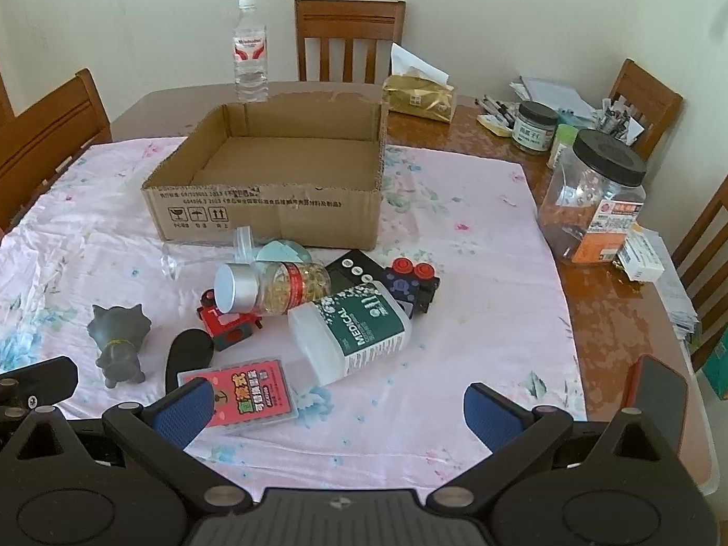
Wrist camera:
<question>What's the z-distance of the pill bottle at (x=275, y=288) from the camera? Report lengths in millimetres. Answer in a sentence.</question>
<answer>Along the camera's viewing axis, the pill bottle at (x=275, y=288) is 300 millimetres out.</answer>
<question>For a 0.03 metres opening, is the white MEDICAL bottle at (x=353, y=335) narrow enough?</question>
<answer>No.</answer>
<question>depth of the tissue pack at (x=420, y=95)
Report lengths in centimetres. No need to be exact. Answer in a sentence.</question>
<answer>The tissue pack at (x=420, y=95) is at a depth of 61 centimetres.</answer>
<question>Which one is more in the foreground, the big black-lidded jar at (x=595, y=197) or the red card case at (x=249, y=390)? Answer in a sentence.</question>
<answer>Of the two, the big black-lidded jar at (x=595, y=197) and the red card case at (x=249, y=390), the one nearest the camera is the red card case.</answer>
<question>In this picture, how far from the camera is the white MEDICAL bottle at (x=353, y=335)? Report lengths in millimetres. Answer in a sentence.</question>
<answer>The white MEDICAL bottle at (x=353, y=335) lies at roughly 290 millimetres from the camera.</answer>
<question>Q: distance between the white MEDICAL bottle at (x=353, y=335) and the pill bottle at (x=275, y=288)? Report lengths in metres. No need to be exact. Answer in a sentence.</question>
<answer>The Euclidean distance from the white MEDICAL bottle at (x=353, y=335) to the pill bottle at (x=275, y=288) measures 0.07 metres.</answer>
